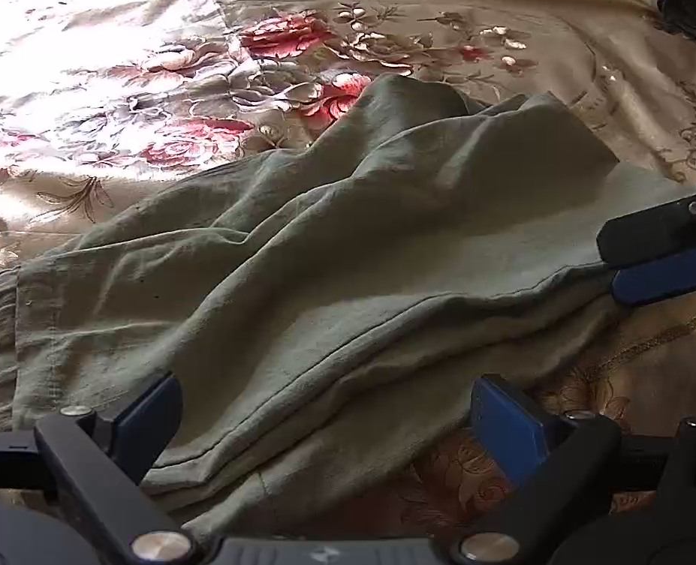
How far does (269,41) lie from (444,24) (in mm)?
177

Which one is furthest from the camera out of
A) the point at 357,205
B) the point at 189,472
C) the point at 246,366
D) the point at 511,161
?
the point at 511,161

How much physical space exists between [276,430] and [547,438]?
10.3cm

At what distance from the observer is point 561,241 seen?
26.4 centimetres

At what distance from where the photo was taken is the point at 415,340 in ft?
0.66

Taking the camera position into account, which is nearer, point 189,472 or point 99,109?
point 189,472

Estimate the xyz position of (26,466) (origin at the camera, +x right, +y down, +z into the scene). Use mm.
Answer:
(-59, 35, 87)

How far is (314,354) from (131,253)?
0.357 ft

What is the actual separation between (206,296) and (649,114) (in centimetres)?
38.5

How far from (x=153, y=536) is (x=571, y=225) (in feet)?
0.87

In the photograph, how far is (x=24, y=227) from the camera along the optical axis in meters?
0.29

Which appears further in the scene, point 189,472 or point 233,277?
point 233,277

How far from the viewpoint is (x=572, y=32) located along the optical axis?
511 millimetres

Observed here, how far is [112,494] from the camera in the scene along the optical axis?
0.07 meters

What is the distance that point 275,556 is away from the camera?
56 millimetres

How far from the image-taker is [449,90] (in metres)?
0.35

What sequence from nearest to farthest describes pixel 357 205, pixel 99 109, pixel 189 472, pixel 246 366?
pixel 189 472 < pixel 246 366 < pixel 357 205 < pixel 99 109

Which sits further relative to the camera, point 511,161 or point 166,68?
point 166,68

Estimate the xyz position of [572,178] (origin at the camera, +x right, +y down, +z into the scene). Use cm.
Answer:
(13.2, -6.0, 30.6)

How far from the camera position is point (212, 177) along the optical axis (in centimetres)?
28.5

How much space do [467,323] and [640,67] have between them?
426mm

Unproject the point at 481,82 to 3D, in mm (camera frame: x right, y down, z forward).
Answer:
(111, -162, 429)

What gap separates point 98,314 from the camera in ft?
0.77
